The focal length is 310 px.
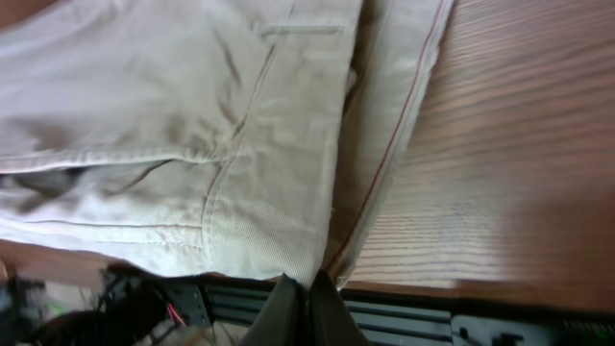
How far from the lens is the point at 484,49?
22.9 centimetres

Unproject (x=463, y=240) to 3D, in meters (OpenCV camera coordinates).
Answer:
(0.140, 0.061, 0.273)

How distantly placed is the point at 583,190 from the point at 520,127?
6.4 cm

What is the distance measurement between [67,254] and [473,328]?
69.0 centimetres

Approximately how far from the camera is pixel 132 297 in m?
0.427

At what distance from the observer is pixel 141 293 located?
0.436 m

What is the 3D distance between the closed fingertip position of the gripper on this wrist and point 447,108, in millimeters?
212

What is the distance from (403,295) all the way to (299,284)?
0.877ft

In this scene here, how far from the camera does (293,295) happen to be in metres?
0.074

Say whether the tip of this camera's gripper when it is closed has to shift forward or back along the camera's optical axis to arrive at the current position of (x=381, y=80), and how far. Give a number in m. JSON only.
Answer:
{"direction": "forward", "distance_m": 0.151}

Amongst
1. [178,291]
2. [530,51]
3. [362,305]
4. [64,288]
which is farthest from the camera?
[64,288]

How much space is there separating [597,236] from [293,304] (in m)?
0.274

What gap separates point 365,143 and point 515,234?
0.147 metres

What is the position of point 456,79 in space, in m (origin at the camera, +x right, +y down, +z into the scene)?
(0.119, -0.072, 0.242)

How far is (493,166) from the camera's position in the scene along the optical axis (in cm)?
24.8

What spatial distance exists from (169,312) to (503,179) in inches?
17.98

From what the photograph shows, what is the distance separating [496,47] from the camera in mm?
225

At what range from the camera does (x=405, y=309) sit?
29.7cm

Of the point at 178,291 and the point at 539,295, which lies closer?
the point at 539,295

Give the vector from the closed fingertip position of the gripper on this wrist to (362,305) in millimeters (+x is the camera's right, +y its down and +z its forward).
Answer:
(60, 102, 223)

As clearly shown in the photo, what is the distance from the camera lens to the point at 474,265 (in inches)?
10.84

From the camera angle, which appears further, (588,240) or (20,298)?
(20,298)

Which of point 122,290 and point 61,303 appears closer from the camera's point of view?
point 122,290

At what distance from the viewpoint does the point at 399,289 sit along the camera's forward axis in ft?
1.029

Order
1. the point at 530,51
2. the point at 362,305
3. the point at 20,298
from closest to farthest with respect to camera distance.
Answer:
the point at 530,51 → the point at 362,305 → the point at 20,298

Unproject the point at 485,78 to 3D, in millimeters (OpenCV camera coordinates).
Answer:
(137, -71, 233)

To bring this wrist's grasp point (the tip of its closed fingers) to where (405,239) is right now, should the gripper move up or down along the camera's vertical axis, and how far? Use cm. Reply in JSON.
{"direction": "down", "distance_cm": 3.0}
